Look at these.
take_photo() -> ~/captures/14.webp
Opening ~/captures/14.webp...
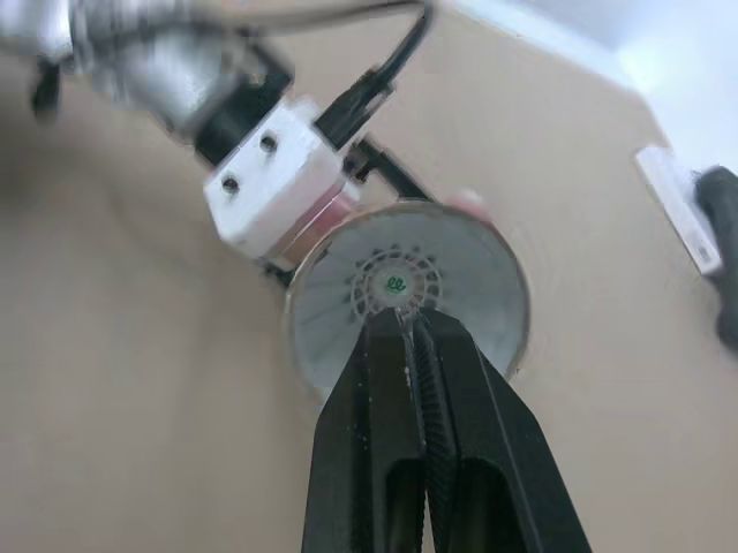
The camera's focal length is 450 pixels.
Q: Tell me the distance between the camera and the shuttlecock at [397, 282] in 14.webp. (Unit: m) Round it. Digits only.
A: 0.13
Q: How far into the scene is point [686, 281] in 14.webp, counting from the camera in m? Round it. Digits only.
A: 0.47
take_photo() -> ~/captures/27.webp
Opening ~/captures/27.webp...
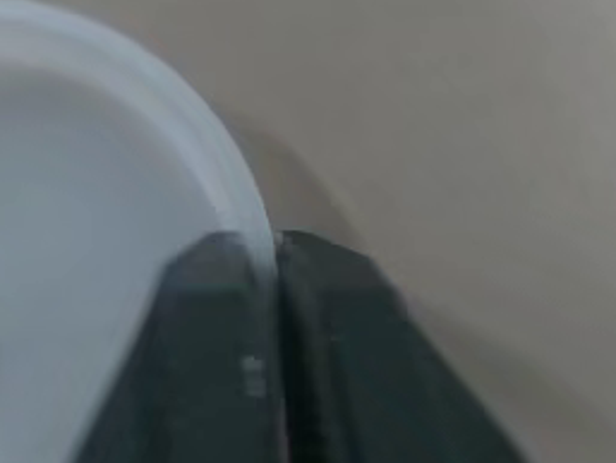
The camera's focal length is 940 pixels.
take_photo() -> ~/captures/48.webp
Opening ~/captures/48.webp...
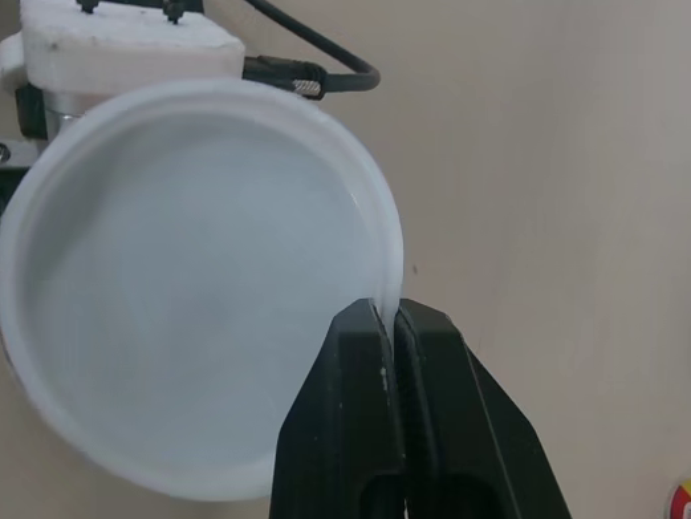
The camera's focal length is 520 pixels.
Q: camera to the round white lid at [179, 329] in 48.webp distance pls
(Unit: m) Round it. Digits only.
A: 0.10
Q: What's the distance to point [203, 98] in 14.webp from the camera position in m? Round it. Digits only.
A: 0.18
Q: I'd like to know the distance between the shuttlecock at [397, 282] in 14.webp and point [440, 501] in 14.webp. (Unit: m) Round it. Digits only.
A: 0.07
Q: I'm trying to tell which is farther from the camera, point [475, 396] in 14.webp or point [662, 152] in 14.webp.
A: point [662, 152] in 14.webp
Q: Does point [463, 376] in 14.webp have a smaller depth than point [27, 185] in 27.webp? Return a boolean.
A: True
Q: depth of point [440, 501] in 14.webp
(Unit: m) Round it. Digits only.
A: 0.06
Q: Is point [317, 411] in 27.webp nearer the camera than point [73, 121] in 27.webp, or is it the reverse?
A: point [317, 411] in 27.webp
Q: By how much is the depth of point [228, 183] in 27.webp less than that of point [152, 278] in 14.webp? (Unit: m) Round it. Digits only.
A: 0.12
